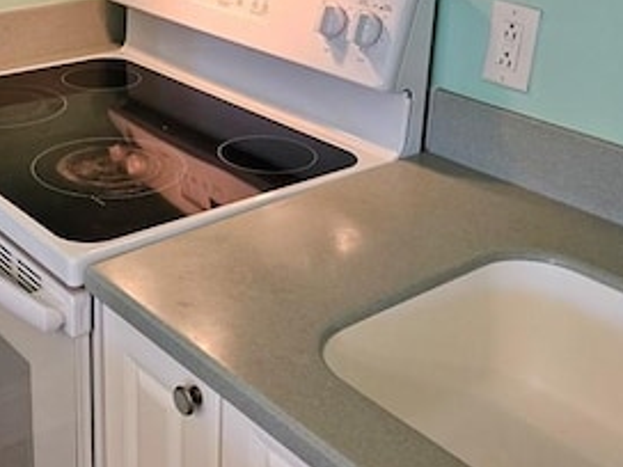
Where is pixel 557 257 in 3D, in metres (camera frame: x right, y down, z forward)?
(0.30, 0.03, 1.30)

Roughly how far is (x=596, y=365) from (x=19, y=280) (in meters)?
0.74

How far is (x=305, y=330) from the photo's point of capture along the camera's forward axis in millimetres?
1090

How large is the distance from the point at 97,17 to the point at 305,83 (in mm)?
577

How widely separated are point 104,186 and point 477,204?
0.52m

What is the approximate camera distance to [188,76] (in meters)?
1.84

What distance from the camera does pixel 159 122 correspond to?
167 cm

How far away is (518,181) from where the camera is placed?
1.48 m

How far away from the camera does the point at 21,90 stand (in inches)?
69.5

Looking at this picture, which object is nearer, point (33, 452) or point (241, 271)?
point (241, 271)

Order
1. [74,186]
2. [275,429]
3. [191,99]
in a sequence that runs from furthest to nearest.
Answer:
[191,99], [74,186], [275,429]

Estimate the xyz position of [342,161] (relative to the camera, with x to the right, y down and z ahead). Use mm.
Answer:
(45, -112, 1531)

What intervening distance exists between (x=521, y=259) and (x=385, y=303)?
229mm

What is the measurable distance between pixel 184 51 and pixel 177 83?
7cm

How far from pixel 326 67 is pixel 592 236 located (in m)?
0.46

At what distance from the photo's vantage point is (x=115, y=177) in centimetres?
144

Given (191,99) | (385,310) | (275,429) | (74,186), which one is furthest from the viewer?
(191,99)

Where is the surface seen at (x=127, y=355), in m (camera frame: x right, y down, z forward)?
(-0.22, 0.15, 1.19)

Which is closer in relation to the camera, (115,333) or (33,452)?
(115,333)

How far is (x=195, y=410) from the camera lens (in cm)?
110

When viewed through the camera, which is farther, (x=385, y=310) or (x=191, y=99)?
(x=191, y=99)

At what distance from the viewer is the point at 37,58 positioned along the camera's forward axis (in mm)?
1902

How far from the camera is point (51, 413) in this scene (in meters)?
1.35
